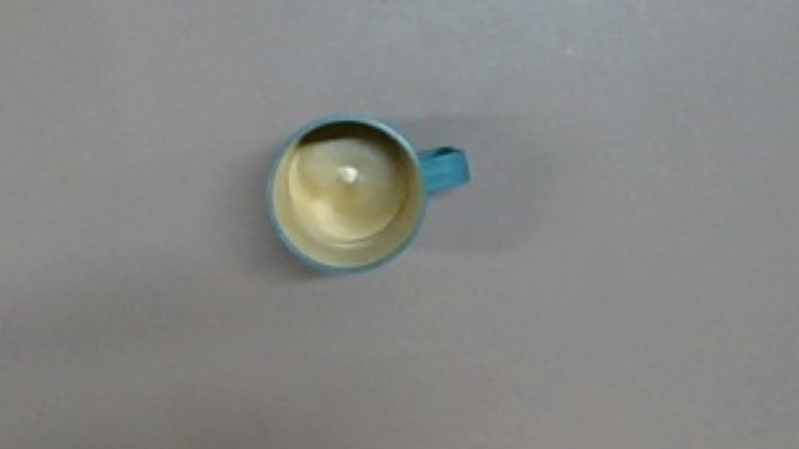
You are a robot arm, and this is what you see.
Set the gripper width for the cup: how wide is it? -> approx. 0.094m
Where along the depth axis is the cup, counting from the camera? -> approx. 0.613m
